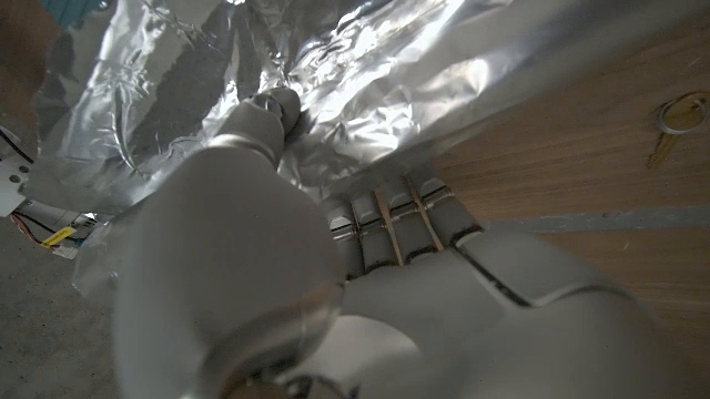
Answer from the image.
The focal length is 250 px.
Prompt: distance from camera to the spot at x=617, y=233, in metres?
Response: 0.195 m.

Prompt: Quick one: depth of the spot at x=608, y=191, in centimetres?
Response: 17.8 cm.

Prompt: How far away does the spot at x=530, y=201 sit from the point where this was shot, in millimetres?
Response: 205 mm.

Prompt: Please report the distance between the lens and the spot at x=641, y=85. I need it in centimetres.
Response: 13.8 cm.

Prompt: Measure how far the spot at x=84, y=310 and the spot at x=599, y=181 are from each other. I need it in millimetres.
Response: 926 mm.

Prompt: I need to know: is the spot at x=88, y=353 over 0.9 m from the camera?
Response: No.

